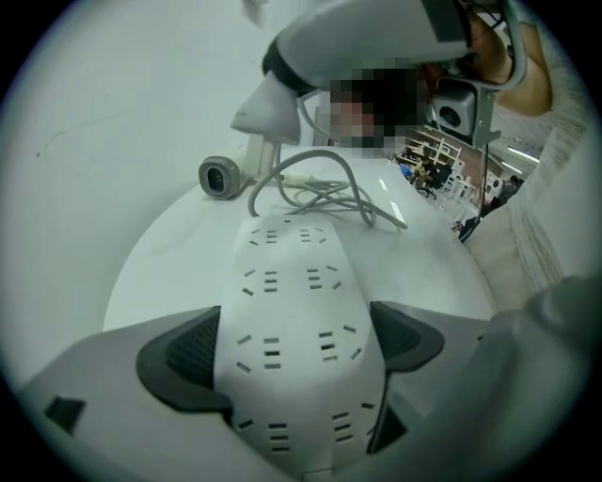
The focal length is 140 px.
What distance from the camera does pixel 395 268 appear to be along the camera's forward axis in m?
0.139

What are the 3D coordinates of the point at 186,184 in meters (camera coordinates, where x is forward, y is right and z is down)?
(0.238, -0.238, -0.114)

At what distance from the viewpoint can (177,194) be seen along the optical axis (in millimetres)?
223

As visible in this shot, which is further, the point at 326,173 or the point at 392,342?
the point at 326,173

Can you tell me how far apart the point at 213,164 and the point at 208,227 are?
0.310 feet

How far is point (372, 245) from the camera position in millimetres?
164

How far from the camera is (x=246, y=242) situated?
109 millimetres

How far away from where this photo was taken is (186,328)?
0.051 m

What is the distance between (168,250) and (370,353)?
0.213 metres

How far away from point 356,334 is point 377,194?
0.295 meters

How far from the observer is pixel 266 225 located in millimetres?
120

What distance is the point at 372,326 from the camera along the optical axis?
0.240ft

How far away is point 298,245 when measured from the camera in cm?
11.0

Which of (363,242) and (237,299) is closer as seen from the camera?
(237,299)

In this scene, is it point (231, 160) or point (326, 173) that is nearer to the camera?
point (231, 160)

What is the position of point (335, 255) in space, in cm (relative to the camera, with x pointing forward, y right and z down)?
(10.6, 2.6, 1.2)

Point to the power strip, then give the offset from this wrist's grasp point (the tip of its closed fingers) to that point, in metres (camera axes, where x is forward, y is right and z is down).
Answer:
[287, 268], offset (-0.012, -0.018, -0.033)

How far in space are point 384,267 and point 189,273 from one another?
201 mm
